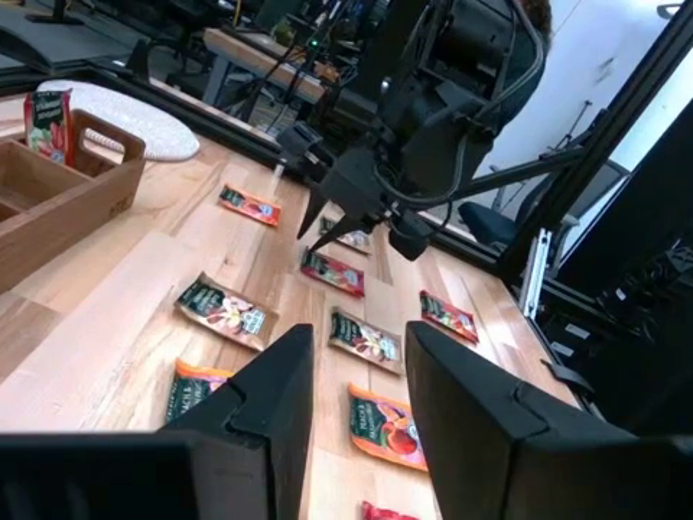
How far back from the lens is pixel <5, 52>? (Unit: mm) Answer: approx. 547 mm
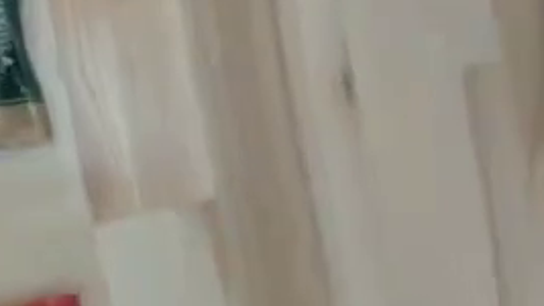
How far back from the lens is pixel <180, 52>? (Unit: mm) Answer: approx. 222 mm
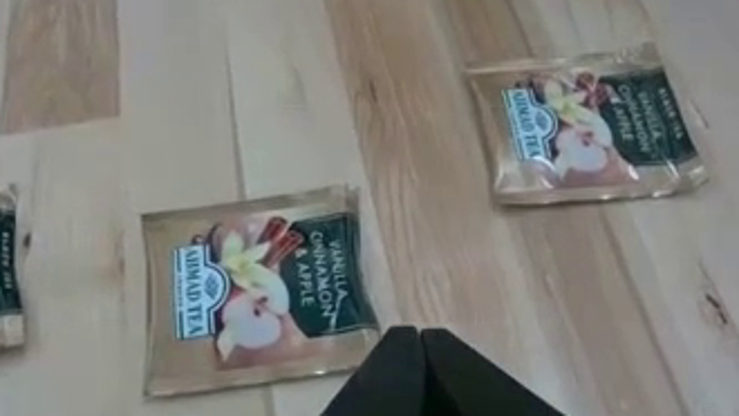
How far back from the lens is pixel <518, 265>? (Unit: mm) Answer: approx. 245 mm
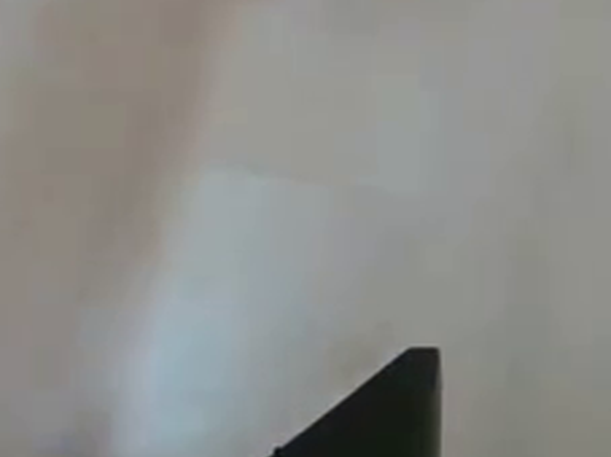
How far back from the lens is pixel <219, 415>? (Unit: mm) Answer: approx. 153 mm
